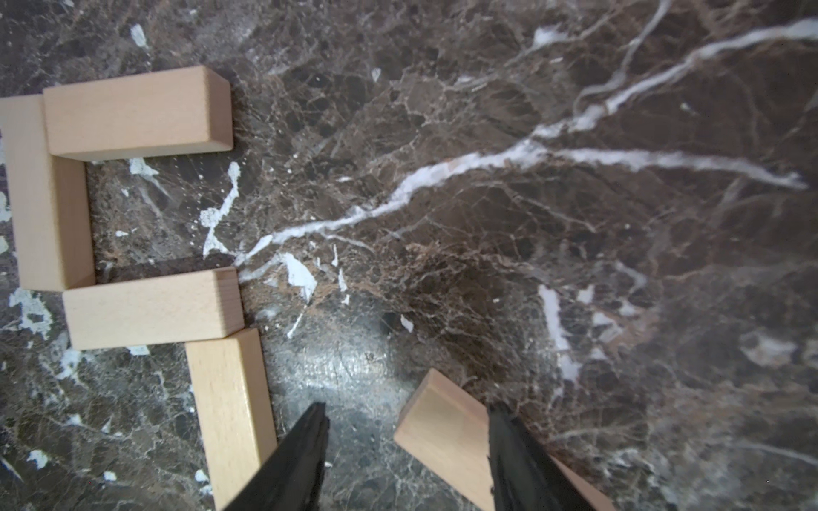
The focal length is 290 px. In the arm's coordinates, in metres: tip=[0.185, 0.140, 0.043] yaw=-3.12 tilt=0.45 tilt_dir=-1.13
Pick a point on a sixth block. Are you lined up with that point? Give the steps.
Sixth block: pixel (447, 425)
Spot straight below the gripper: (419, 383)
Offset right in the picture ≈ 0.013 m
Offset up in the picture ≈ -0.013 m
Picture right, in the arm's axes = (cos(yaw), sin(yaw)) = (cos(-3.12), sin(-3.12)) = (-1.000, -0.022)
Picture up, in the arm's axes = (-sin(yaw), cos(yaw)) = (0.022, -1.000)
Move = offset right × picture right + offset up × picture up = 0.013 × (-1.000, -0.022) + (-0.013) × (0.022, -1.000) = (-0.013, 0.013) m
Goal = tip + move = (0.185, 0.140) + (-0.013, 0.013) = (0.172, 0.153) m
Length of the move = √((-0.013)² + 0.013²) = 0.018 m
Lined up (within 0.02 m)? 0.018 < 0.02, so yes
